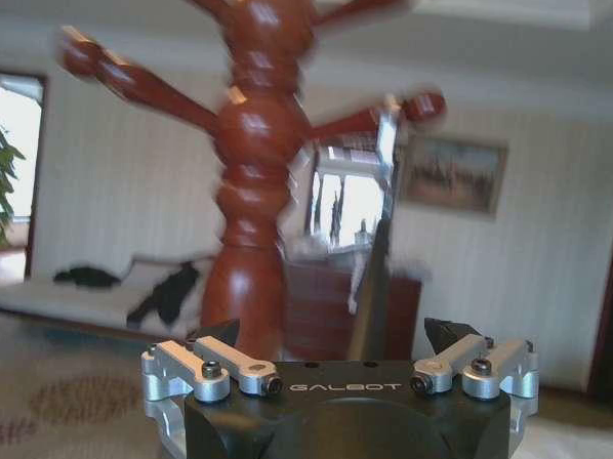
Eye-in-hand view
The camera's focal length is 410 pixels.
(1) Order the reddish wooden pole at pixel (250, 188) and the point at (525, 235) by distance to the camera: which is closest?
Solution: the reddish wooden pole at pixel (250, 188)
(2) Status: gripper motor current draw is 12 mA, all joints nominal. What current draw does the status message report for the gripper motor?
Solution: 12 mA
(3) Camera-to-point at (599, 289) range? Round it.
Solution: 11 feet.
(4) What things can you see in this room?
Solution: A reddish turned-wood stand with pegs, a pale seat with dark items on it, a reddish-brown cabinet, a mirror or window, a framed picture, part of a plant and a gripper.
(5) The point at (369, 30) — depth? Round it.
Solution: 9 feet from the camera.
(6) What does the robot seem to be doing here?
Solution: The gripper seems to be near a wooden coat stand, but it isn't clear what the task is.
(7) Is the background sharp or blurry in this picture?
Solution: Blurry, as if from motion
